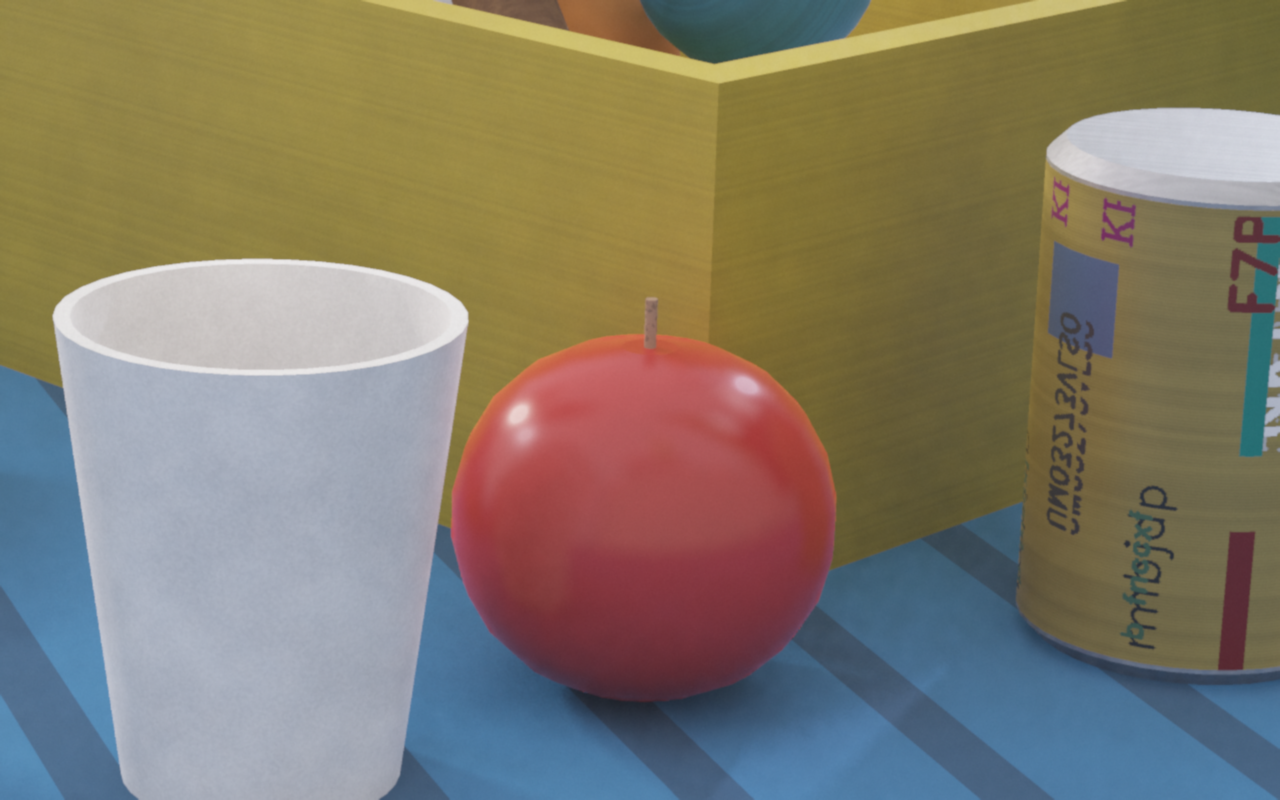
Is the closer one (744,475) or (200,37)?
(744,475)

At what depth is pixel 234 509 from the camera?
2.161ft

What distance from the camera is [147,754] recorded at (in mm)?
689

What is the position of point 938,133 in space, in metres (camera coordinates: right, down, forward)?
(0.068, -0.060, 0.823)

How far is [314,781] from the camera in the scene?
2.249 feet

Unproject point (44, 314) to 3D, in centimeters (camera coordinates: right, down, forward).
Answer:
(-15.4, -2.2, 94.3)

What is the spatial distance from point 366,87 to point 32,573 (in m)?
0.135

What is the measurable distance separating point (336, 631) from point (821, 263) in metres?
0.177

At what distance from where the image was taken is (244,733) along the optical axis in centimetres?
67.8

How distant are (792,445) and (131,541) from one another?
0.139m

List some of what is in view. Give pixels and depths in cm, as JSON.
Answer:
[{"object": "cup", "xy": [260, 515], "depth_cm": 65.9}]

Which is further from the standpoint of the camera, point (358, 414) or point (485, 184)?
point (485, 184)

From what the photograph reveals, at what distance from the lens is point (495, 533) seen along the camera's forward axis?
725 mm

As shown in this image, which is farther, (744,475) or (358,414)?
(744,475)

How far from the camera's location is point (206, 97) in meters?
0.880

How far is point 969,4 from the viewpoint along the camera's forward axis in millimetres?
1028

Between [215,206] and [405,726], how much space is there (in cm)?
21.9

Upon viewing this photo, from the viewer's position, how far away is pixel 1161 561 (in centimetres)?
76.1
